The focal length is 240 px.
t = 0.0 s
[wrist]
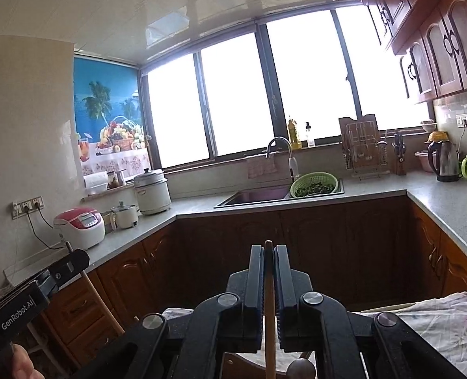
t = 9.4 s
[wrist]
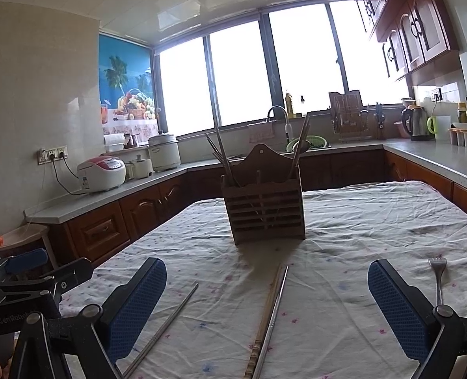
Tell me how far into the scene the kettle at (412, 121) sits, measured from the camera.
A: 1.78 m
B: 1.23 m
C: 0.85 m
B: 1.23 m
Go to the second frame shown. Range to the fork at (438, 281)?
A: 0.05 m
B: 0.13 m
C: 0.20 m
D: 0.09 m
C: 0.20 m
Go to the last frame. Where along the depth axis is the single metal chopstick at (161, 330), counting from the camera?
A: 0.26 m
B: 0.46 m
A: 0.26 m
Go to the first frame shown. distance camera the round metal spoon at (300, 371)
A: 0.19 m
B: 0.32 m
A: 0.19 m
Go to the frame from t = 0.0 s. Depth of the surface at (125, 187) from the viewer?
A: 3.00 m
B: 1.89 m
B: 1.89 m
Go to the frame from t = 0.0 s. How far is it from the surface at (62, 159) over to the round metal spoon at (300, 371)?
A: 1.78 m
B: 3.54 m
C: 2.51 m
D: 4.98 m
A: 1.78 m
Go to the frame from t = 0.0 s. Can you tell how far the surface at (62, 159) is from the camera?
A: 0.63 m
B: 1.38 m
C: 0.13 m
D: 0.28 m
B: 1.38 m
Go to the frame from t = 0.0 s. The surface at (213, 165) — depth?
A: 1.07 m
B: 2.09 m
B: 2.09 m
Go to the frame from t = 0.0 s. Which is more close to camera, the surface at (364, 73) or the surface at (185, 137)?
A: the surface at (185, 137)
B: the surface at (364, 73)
B: the surface at (364, 73)
